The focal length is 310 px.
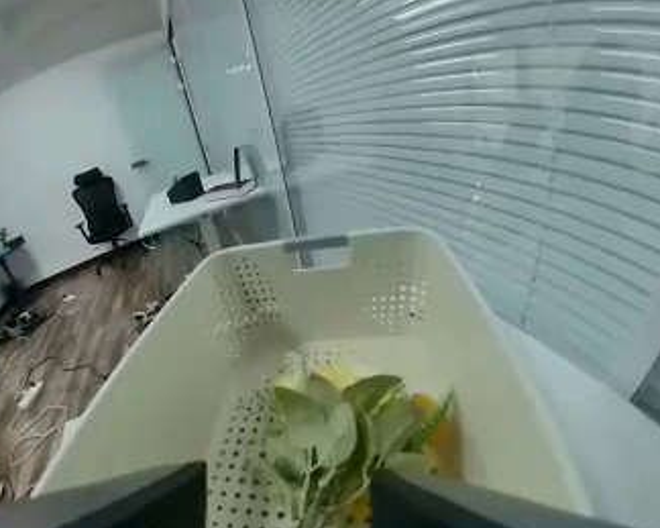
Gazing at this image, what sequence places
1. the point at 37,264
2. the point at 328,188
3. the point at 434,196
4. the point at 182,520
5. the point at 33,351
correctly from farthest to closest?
the point at 37,264 → the point at 33,351 → the point at 328,188 → the point at 434,196 → the point at 182,520

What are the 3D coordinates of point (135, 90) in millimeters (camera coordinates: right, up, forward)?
(-2175, 2127, 3066)

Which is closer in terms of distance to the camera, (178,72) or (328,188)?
(328,188)

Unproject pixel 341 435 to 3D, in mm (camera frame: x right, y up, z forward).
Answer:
(8, -96, 157)

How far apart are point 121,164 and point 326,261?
4042mm

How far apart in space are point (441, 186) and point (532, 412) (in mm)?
410

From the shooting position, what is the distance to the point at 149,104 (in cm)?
320.2

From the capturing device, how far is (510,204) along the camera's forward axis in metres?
0.374

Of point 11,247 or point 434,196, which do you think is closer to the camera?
point 434,196

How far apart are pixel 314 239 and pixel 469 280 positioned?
0.545ft

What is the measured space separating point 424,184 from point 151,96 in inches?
155.41

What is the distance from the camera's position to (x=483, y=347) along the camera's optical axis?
0.186 meters

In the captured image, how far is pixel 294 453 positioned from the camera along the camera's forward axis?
0.527 feet

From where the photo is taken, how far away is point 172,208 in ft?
4.887

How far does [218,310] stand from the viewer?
0.332 m

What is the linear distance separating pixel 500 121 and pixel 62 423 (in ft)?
6.823

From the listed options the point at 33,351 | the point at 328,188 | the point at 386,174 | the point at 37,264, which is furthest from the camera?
the point at 37,264

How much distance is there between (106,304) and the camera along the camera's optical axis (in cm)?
234.9

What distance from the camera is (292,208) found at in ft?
3.907

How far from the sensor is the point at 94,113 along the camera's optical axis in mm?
2923

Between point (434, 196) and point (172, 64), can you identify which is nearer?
point (434, 196)

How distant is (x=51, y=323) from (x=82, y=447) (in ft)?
10.660

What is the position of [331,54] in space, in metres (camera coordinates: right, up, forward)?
(0.011, 0.441, 0.609)
